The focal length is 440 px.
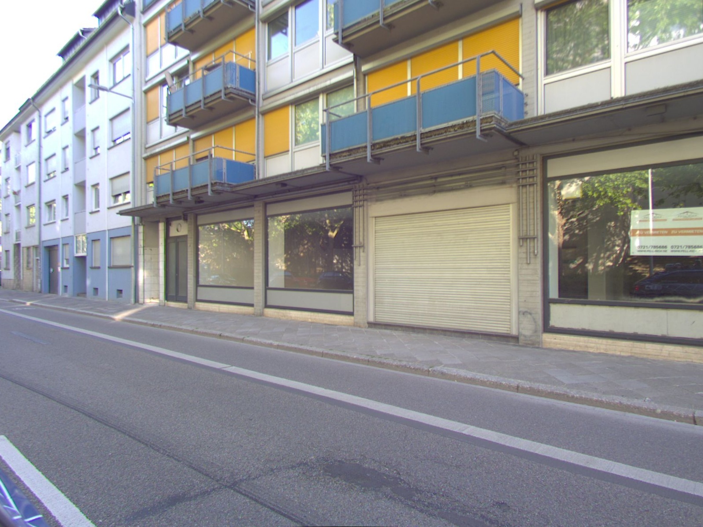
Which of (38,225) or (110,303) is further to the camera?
(38,225)

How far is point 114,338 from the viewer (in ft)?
34.0

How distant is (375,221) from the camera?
1041cm

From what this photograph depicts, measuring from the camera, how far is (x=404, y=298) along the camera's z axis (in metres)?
9.83

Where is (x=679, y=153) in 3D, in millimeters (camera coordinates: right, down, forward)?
(4898, -1607, 6617)

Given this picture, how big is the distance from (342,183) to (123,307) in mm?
12295

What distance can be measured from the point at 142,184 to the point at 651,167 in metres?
17.9

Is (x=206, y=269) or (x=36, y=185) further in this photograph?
(x=36, y=185)

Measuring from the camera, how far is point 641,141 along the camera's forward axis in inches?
270

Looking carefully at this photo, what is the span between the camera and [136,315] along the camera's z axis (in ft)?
49.1

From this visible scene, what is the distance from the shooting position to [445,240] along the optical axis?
9.15 meters

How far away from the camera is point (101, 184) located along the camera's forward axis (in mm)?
21419

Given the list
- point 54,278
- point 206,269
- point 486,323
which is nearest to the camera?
point 486,323

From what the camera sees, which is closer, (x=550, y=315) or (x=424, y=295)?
(x=550, y=315)

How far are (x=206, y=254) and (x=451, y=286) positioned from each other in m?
10.2

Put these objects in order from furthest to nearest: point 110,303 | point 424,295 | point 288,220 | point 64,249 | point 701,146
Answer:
point 64,249
point 110,303
point 288,220
point 424,295
point 701,146

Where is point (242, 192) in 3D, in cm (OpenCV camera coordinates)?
(-306, -197, 1233)

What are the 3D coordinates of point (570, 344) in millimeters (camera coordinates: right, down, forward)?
(3744, 1348, 7545)

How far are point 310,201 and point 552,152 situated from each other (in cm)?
619

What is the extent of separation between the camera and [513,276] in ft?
27.0

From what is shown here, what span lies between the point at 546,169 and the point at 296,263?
13075 mm

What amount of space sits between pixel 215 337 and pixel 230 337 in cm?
63

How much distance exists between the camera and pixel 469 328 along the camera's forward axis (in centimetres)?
881
